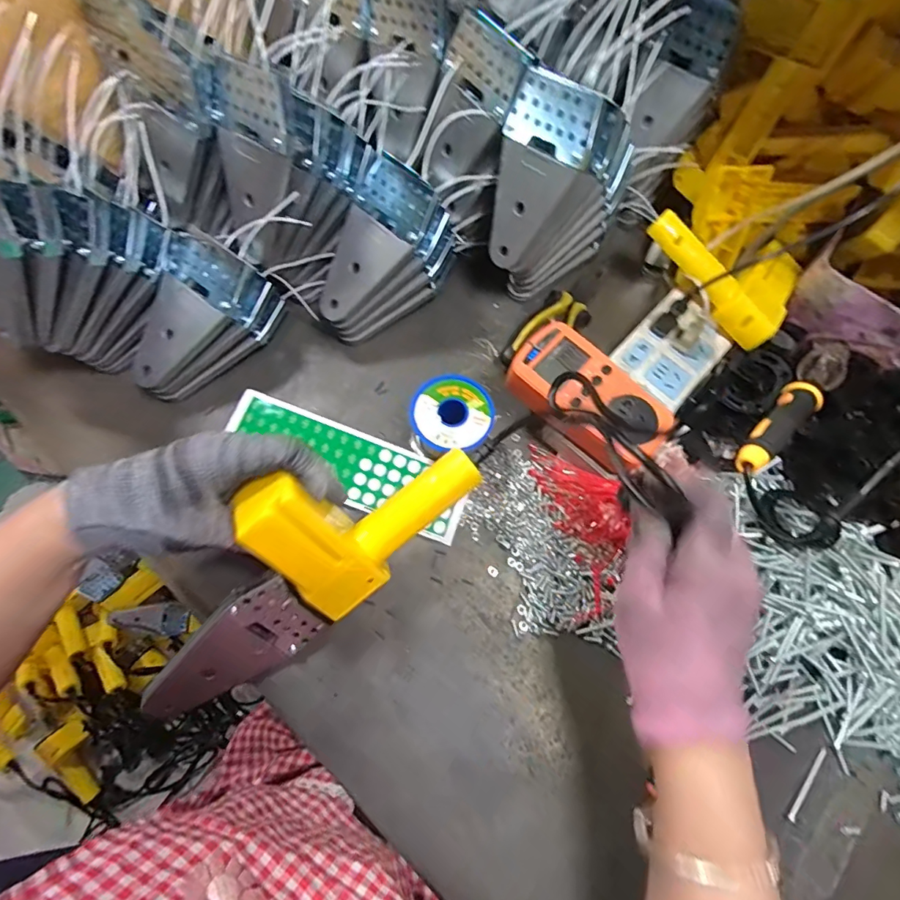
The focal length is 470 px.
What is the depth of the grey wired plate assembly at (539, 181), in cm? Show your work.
Edges: (539, 66), (514, 270)
Real size ≈ 16.5 cm
Size in the image = √((539 − 514)² + (270 − 66)²) = 206 px
Distance = focal length × real size / size in the image = 470 × 16.5 / 206 = 37.6 cm
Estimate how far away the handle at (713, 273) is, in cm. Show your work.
Edges: (648, 227), (773, 336)
Real size ≈ 15.0 cm
Size in the image = √((773 − 648)² + (336 − 227)²) = 166 px
Distance = focal length × real size / size in the image = 470 × 15.0 / 166 = 42.5 cm
